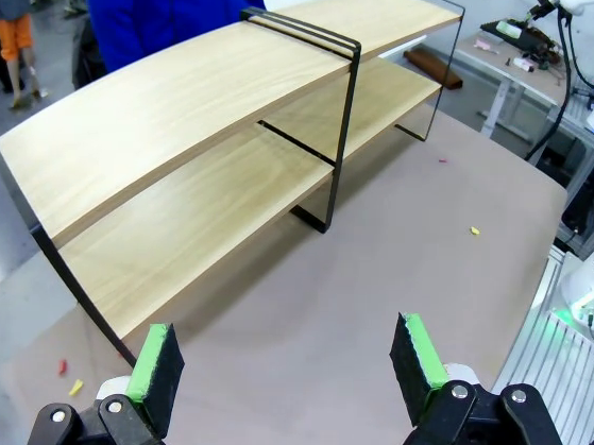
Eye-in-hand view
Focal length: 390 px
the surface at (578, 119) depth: 1467 mm
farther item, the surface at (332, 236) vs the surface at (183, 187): The surface at (332, 236)
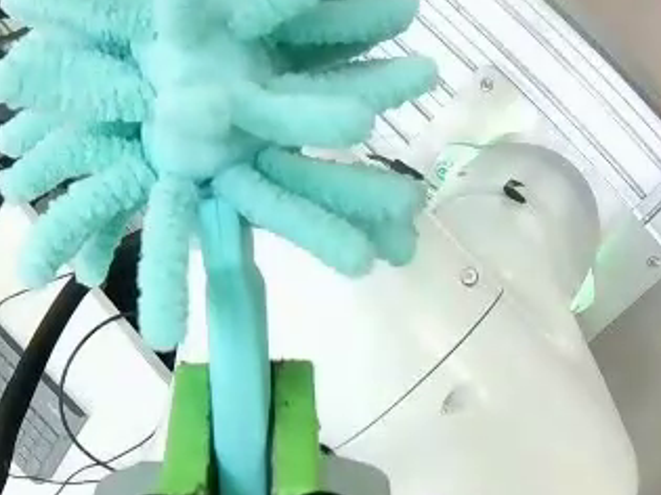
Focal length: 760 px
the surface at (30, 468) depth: 846 mm
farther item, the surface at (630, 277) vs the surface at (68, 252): The surface at (630, 277)
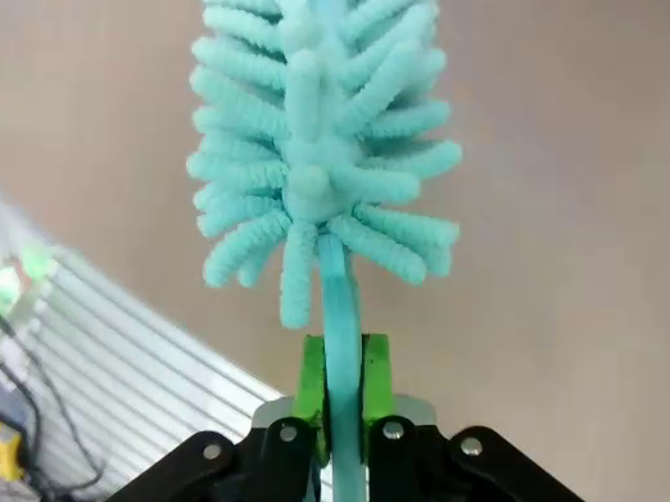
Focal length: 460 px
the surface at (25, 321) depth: 488 mm
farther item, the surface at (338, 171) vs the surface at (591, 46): The surface at (591, 46)
